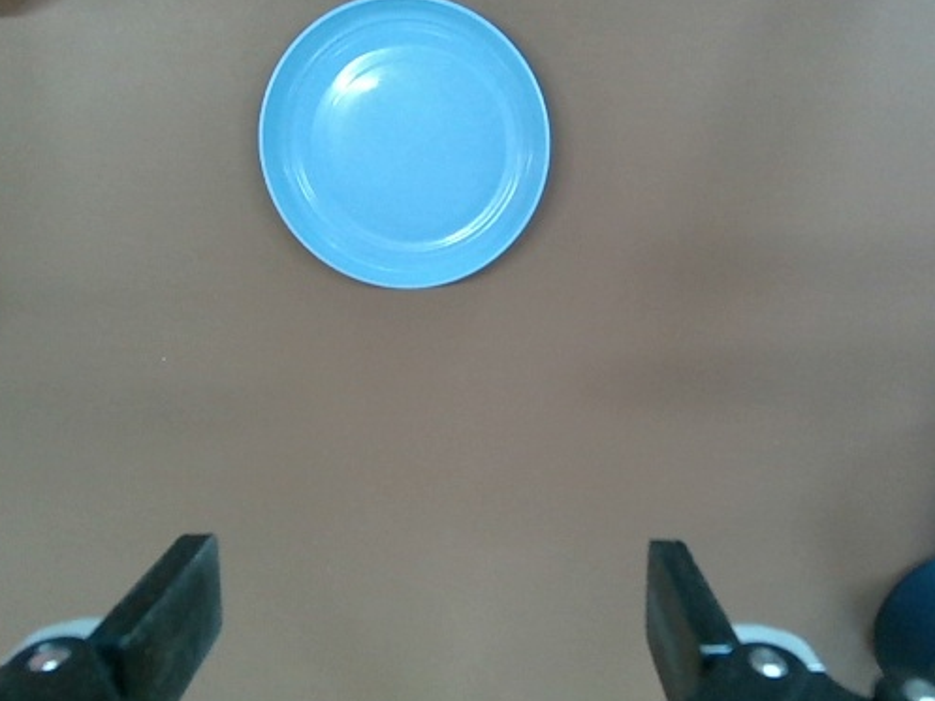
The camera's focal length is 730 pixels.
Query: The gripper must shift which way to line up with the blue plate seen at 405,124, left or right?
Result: left
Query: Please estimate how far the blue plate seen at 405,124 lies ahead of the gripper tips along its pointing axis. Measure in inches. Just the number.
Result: 14.3
